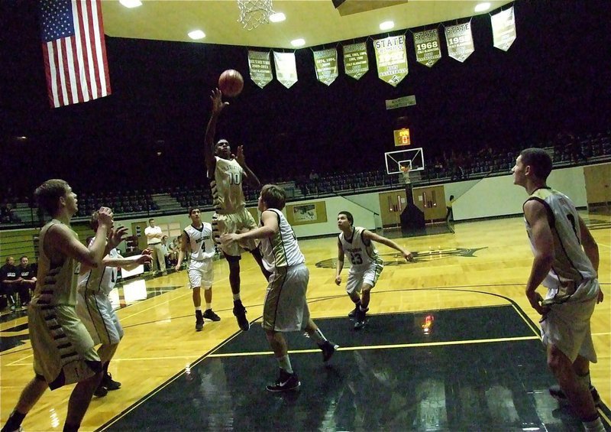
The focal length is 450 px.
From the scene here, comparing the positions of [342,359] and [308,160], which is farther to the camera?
[308,160]

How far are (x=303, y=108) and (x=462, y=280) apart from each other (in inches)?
617

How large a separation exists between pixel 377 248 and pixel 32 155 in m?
13.8

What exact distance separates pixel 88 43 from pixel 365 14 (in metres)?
9.83

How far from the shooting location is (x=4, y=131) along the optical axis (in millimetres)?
16016

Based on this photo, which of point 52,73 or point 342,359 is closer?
point 342,359

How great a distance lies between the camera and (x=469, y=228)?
1723 centimetres

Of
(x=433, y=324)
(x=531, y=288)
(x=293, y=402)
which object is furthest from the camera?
(x=433, y=324)

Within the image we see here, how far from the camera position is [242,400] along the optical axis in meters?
3.70

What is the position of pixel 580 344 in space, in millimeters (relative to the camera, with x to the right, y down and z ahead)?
(1521, 709, 2469)

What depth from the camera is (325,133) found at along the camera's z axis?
22750 mm

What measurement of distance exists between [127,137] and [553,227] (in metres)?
19.8

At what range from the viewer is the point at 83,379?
288 cm

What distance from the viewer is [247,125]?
22.3 meters

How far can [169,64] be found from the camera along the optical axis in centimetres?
1622

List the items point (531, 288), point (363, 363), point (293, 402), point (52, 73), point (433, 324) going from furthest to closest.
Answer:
point (52, 73) → point (433, 324) → point (363, 363) → point (293, 402) → point (531, 288)

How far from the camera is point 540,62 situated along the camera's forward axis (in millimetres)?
19312

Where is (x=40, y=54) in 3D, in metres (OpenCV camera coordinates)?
(-7.26, -4.42, 12.27)

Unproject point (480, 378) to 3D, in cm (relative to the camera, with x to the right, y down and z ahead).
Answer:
(140, 129, 357)

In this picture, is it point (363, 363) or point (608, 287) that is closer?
point (363, 363)

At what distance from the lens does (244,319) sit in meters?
4.72

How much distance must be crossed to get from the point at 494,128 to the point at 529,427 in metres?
21.3

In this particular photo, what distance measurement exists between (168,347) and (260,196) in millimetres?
2929
